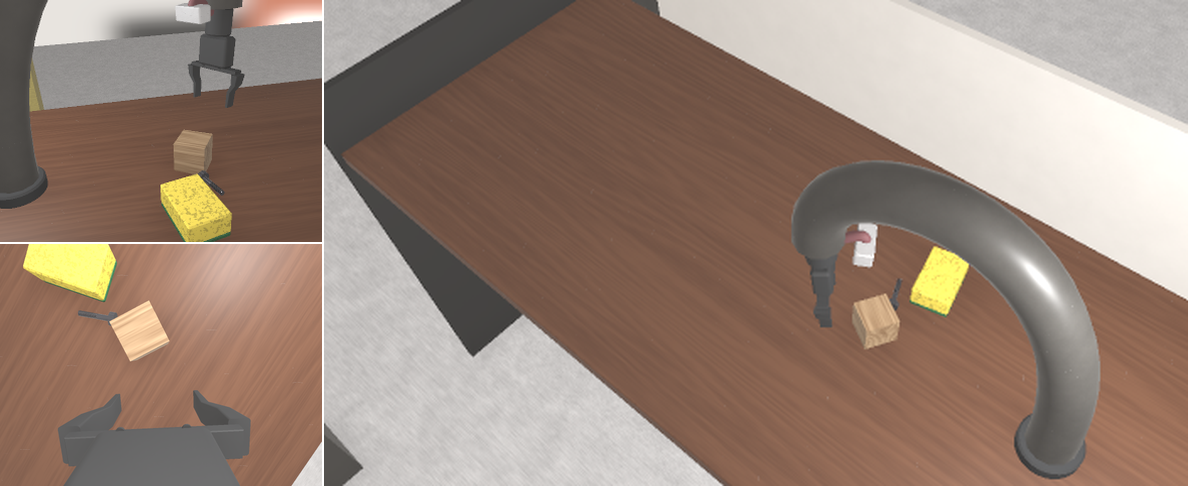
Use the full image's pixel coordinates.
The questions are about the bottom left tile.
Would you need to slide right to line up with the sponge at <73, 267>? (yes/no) No.
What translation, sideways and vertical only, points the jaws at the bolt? Left by 8.3 cm, up by 8.8 cm.
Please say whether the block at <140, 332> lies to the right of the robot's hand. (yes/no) No.
